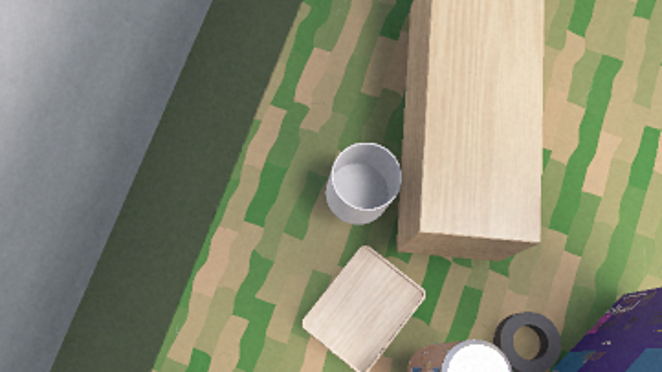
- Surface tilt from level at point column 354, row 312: 0°
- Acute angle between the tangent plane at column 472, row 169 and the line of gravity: 90°
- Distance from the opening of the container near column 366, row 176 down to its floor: 6.1 cm
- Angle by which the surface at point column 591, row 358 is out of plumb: 0°
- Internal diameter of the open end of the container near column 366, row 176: 6.0 cm
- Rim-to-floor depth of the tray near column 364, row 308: 0.8 cm
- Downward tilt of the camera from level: 74°
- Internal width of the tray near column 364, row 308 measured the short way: 7.2 cm
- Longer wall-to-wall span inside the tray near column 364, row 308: 9.5 cm
